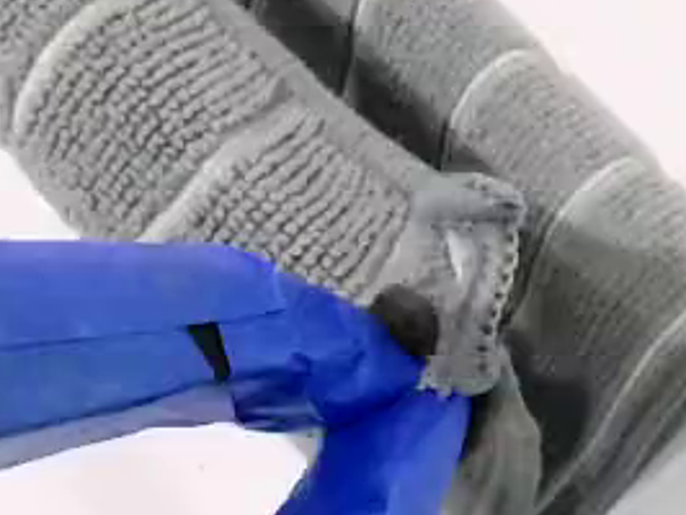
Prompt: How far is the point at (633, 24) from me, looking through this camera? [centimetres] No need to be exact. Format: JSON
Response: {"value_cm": 19}

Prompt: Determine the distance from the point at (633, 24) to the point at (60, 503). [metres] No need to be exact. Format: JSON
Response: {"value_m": 0.20}

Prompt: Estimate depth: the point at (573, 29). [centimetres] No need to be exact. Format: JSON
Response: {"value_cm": 19}

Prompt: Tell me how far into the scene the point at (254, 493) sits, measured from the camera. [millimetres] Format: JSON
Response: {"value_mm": 268}

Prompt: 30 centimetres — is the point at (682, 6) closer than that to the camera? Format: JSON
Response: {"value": true}

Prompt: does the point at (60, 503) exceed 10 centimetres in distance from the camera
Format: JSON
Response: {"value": true}

